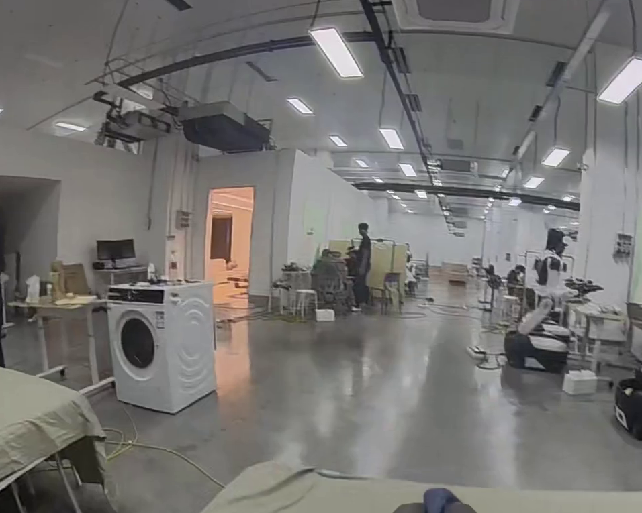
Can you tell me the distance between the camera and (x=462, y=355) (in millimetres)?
4136

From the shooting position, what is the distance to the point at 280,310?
690.7cm

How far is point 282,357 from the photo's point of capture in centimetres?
401.5

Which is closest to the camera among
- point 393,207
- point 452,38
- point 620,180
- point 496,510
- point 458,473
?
point 496,510

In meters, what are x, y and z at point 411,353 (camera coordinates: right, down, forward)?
(1.036, 1.111, 4.213)

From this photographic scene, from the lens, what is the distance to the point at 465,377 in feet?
10.87

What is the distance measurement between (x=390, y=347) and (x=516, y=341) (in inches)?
60.54

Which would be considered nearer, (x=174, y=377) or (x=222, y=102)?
(x=174, y=377)

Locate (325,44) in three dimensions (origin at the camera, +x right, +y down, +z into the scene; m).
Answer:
(-0.097, -2.413, 4.040)

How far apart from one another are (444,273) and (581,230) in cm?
292.0

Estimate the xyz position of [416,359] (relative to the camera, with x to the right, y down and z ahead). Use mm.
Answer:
(1034, 1130, 4008)

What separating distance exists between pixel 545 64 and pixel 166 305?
7.18m

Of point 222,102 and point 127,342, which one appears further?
point 222,102

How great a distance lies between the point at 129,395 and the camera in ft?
8.18

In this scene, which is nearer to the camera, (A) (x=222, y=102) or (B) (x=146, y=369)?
(B) (x=146, y=369)

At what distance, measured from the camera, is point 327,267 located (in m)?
6.80

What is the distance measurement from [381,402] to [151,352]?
5.707ft

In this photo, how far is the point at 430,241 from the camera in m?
7.68

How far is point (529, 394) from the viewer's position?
9.148ft

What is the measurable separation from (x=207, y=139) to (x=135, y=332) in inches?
216.34

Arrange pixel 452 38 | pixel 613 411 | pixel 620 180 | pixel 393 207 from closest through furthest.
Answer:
pixel 613 411 → pixel 620 180 → pixel 452 38 → pixel 393 207

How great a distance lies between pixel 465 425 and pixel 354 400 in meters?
0.90

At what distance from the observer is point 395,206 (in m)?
8.05
